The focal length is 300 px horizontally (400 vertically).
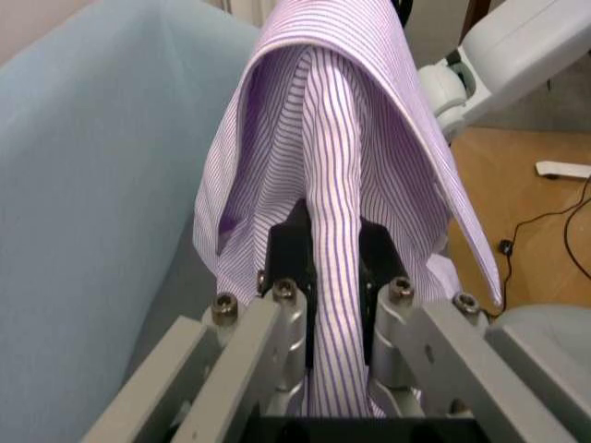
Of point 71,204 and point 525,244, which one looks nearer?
point 71,204

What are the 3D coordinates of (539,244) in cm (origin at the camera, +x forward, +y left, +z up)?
(105.4, -87.8, -5.6)

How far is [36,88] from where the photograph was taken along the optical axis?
0.432m

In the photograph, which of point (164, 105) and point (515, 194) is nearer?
point (164, 105)

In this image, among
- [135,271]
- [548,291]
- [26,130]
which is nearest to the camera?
[26,130]

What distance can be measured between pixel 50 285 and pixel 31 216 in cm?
8.1

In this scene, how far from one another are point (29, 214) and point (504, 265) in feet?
4.151

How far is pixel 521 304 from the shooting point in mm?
951

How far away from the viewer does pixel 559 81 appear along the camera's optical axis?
1.505 meters

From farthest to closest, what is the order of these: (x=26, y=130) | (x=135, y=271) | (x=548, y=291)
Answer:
(x=548, y=291) → (x=135, y=271) → (x=26, y=130)

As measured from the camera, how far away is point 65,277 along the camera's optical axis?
463 mm

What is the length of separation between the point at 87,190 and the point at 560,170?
1583 millimetres

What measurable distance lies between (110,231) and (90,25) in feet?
0.901

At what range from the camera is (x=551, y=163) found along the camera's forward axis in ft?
3.976

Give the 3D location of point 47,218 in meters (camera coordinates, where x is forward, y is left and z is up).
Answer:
(0.436, 0.360, 0.005)

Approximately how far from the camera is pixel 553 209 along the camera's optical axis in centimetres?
112.2

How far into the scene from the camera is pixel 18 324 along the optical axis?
0.404 metres

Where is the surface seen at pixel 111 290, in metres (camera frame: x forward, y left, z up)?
(0.549, 0.335, -0.093)

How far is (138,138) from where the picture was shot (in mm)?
594

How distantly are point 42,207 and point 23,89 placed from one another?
0.414 ft

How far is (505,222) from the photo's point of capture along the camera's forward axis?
3.660ft

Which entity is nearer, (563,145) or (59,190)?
(59,190)

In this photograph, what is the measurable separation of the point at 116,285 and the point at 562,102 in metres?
1.911
